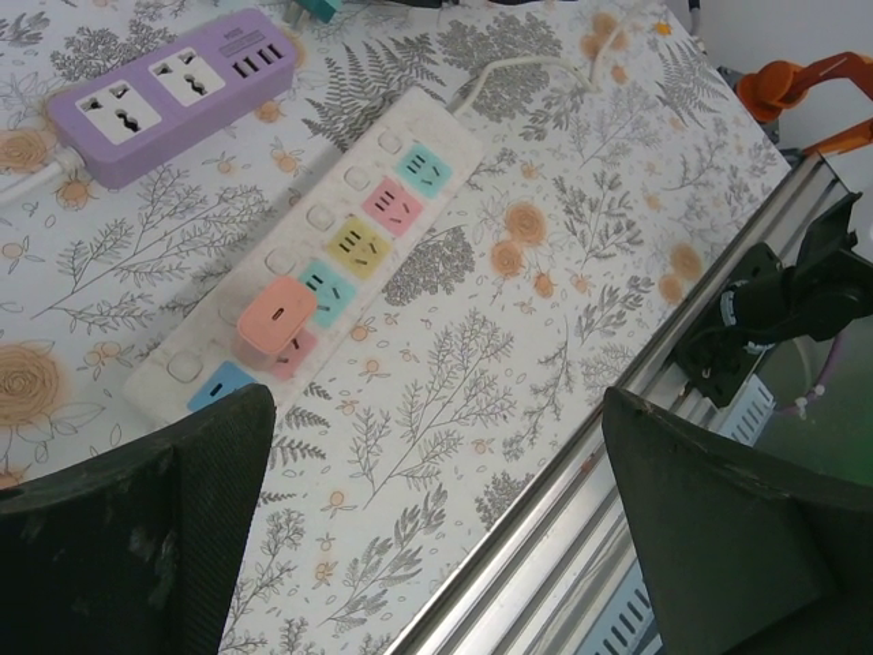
### Work out how far the gripper fingertips are from the small salmon-pink plug at (277, 314). Use mm.
154 millimetres

### how much to nudge the hand left or right for the long white power strip at (358, 243)
Use mm.
left 52 millimetres

### Along the approach direction, how far must the gripper still advance to reach the long white power strip at (358, 243)? Use mm.
189 millimetres

